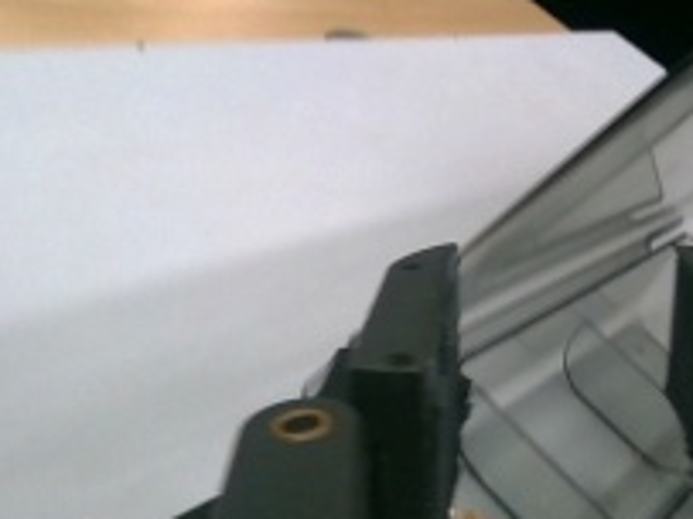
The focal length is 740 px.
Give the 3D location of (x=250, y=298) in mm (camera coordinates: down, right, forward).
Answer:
(12, -28, 235)

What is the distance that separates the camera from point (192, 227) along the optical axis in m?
0.25

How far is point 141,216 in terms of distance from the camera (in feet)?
0.82

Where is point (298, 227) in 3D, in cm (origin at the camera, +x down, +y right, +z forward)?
(-1.1, -1.5, 26.9)

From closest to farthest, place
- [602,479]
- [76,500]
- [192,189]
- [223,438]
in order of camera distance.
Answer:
[76,500] → [223,438] → [602,479] → [192,189]

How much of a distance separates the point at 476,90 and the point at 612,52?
18.1cm

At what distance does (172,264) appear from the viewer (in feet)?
0.78

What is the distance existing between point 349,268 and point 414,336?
0.17 m

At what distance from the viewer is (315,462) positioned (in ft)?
0.23

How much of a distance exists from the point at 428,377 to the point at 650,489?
0.570 ft

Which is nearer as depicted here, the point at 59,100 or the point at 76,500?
the point at 76,500

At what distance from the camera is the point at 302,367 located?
0.22 meters

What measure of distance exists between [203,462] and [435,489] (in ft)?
0.38

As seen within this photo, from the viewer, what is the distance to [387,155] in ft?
1.06

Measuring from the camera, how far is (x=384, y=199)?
11.70 inches

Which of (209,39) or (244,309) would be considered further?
(209,39)

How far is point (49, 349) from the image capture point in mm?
202

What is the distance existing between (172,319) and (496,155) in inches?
7.57

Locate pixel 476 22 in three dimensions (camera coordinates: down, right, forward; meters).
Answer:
(-0.172, 0.095, 0.539)

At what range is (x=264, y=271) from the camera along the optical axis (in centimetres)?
24.7

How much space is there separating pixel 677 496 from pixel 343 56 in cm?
26.0

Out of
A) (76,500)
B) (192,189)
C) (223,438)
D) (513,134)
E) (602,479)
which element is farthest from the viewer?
(513,134)

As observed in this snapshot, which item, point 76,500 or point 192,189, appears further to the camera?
point 192,189
